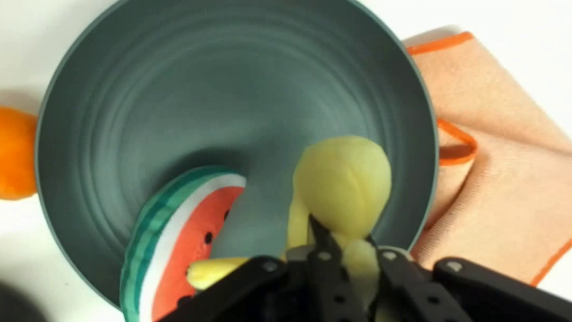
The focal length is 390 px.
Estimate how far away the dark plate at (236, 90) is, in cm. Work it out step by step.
Actual span ~ 23.3 cm
Opposite edges: (40, 167), (424, 92)
Span in the image = sqrt((424 - 40)**2 + (167 - 92)**2) = 391 px
Distance from the camera = focal length * actual span / span in the image = 390 * 23.3 / 391 = 23.2 cm
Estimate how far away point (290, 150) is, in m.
0.271
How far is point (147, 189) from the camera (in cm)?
27.1
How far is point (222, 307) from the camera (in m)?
0.101
